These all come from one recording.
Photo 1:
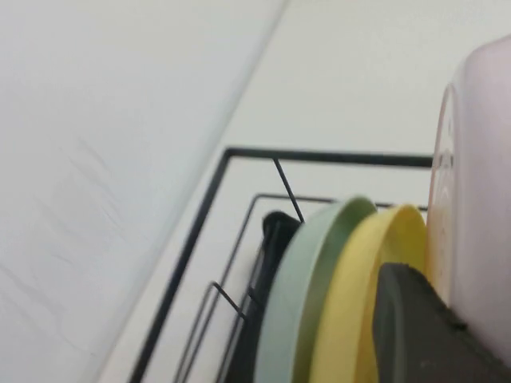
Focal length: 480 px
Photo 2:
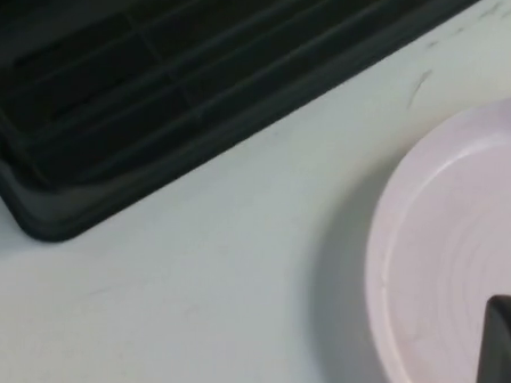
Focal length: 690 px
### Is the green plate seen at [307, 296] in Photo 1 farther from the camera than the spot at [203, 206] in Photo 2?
No

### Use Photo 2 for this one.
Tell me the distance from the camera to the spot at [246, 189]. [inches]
12.9 inches

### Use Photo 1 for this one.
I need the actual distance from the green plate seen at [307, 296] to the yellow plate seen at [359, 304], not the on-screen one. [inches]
0.9 inches

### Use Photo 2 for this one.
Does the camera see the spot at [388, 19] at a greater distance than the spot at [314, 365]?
Yes

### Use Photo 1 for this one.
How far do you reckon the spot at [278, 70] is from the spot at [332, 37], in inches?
3.1 inches

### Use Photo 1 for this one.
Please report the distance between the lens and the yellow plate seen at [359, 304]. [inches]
7.5 inches

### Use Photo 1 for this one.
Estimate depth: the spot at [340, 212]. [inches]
9.4 inches

